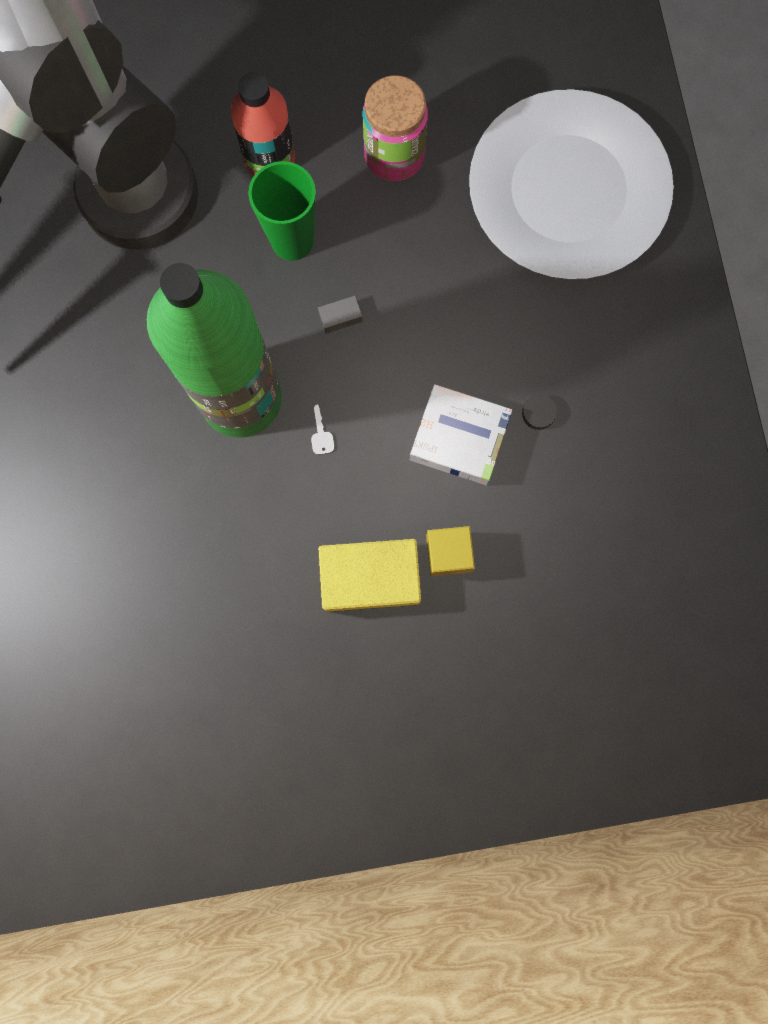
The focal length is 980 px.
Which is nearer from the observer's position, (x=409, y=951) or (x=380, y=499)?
(x=409, y=951)

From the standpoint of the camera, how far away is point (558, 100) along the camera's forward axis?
1085 millimetres

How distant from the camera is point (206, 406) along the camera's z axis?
926 mm

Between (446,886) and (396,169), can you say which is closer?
(446,886)

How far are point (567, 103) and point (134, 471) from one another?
625mm

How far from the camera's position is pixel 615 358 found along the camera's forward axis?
105.0cm

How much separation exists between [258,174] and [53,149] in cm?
28.4

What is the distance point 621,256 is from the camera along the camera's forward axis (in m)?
1.05

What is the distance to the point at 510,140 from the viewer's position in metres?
1.08

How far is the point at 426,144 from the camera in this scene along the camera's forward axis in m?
1.09

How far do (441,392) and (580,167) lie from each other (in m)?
0.31

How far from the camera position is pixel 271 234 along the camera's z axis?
1001mm

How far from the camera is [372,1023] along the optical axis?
1.739ft

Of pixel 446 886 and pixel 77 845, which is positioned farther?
pixel 77 845

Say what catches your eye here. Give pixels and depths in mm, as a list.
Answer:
- bottle (261,123): 984 mm
- block (340,314): 1041 mm

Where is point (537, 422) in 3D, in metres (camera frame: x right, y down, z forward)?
(0.162, -0.094, 1.027)

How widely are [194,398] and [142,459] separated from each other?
0.15m

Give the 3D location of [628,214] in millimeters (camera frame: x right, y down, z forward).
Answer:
(268, -326, 1070)
